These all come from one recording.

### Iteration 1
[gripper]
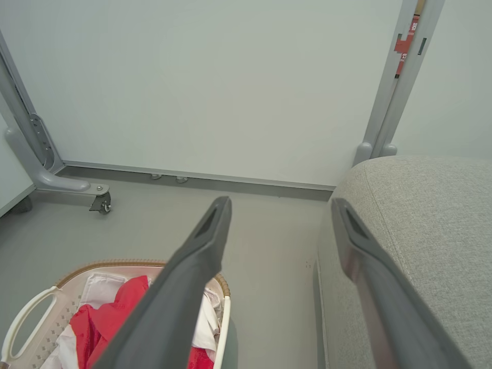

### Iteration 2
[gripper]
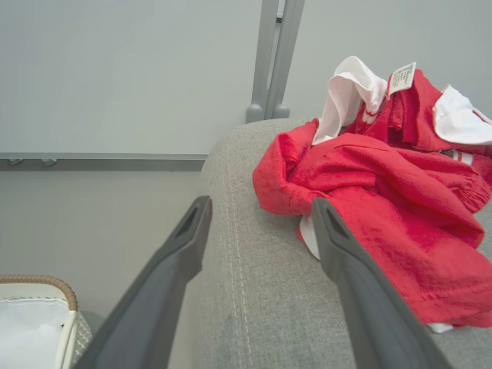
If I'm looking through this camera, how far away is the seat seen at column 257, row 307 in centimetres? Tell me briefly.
Roughly 18.7 centimetres.
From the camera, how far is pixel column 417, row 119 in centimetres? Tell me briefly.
Around 23.4 centimetres.
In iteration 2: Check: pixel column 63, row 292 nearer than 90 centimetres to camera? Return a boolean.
true
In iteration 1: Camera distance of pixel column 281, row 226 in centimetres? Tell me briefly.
73.4 centimetres, roughly.
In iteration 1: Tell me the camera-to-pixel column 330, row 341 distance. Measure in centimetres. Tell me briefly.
Depth: 34.5 centimetres.
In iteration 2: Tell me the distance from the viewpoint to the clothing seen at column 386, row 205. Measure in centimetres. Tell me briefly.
Maybe 15.9 centimetres.
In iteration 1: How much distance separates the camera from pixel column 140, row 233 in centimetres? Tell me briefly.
I'd estimate 72.3 centimetres.
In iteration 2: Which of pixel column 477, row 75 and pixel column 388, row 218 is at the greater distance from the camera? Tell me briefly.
Pixel column 477, row 75, it's more distant.
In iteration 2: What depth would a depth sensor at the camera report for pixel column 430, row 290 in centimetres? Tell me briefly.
I'd estimate 13.9 centimetres.
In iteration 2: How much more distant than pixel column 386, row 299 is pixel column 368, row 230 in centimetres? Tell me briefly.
My estimate is 8.0 centimetres.
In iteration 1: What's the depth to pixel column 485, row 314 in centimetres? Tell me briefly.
The camera is 18.6 centimetres from pixel column 485, row 314.
